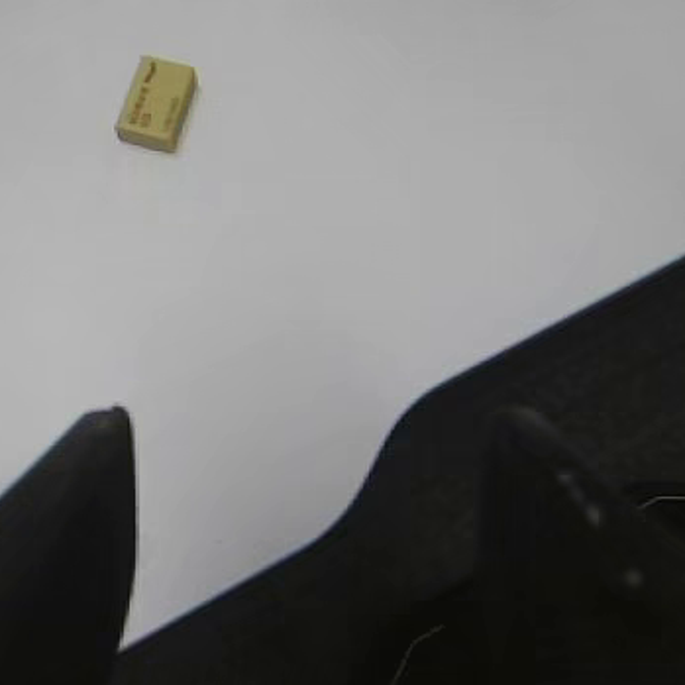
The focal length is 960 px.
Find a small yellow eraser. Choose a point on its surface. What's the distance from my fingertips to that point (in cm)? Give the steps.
Where the fingertips would meet: at (302, 472), depth ~ 12.0 cm
Small yellow eraser: at (156, 108), depth ~ 35.1 cm
Ahead = object depth - fingertip depth = 35.1 - 12.0 = 23.1 cm
Right of the fingertips ~ -4.9 cm
Down from the fingertips ~ -7.1 cm
Distance = sqrt(ahead**2 + right**2 + down**2) = sqrt(23.1**2 + (-4.9)**2 + (-7.1)**2) = 24.7 cm
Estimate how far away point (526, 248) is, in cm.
34.5
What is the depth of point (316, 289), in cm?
33.7
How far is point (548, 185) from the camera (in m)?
0.355
